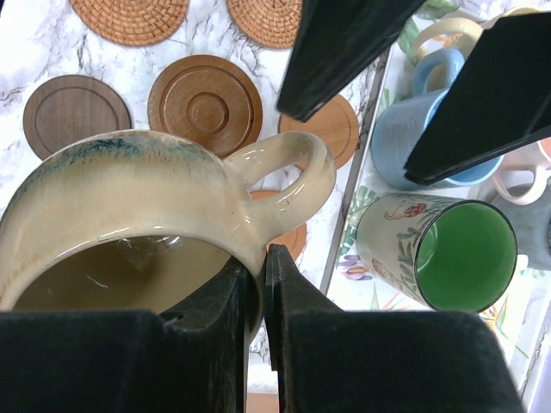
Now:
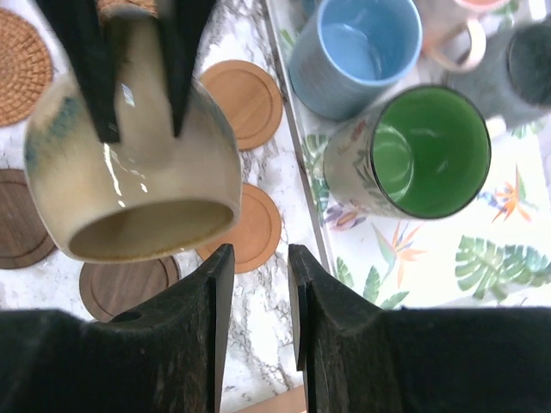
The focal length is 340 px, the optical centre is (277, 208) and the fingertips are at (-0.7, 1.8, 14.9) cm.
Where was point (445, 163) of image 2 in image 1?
[464, 267]
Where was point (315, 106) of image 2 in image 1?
[382, 166]
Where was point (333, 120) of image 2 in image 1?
[389, 184]
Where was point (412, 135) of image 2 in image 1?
[447, 232]
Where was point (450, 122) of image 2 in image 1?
[488, 240]
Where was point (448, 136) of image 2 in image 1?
[478, 248]
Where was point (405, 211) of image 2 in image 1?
[423, 295]
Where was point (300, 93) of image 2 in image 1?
[375, 149]
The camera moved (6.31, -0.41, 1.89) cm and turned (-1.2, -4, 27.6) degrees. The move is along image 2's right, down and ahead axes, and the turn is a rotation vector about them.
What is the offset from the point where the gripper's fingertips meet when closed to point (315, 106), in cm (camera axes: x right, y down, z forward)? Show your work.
In image 1: (382, 166)
Lens distortion: small
Without the rotation = (382, 166) rotated by (1.2, 4, -27.6) degrees = (374, 107)
Parallax in x = 374 - 315 = 59 px
Pixels from centre = 374 - 277 = 97 px
Depth = (focal length * move right - pixels from centre * move ahead) / parallax = (340 * 6.31 - 97 * 1.89) / 59 = (2145.4 - 183.33) / 59 = 1962.07 / 59 = 33.3 cm
Right of the camera = (x - centre x) * depth / focal length = (315 - 277) * 33.3 / 340 = 3.7 cm
Down from the camera = (y - centre y) * depth / focal length = (106 - 208) * 33.3 / 340 = -10.0 cm
From the fingertips = (right, down, depth) - fingertips = (3.7, -10.0, 33.3) - (-0.7, 1.8, 14.9) = (4.4, -11.8, 18.4) cm
Between the fingers? no
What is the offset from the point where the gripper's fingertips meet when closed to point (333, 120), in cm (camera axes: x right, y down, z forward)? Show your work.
In image 1: (389, 184)
Lens distortion: small
Without the rotation = (389, 184) rotated by (1.2, 4, -27.6) degrees = (389, 120)
Parallax in x = 389 - 333 = 56 px
Pixels from centre = 389 - 277 = 112 px
Depth = (focal length * move right - pixels from centre * move ahead) / parallax = (340 * 6.31 - 112 * 1.89) / 56 = (2145.4 - 211.68) / 56 = 1933.72 / 56 = 34.5 cm
Right of the camera = (x - centre x) * depth / focal length = (333 - 277) * 34.5 / 340 = 5.7 cm
Down from the camera = (y - centre y) * depth / focal length = (120 - 208) * 34.5 / 340 = -8.9 cm
From the fingertips = (right, down, depth) - fingertips = (5.7, -8.9, 34.5) - (-0.7, 1.8, 14.9) = (6.4, -10.7, 19.6) cm
Between the fingers? no
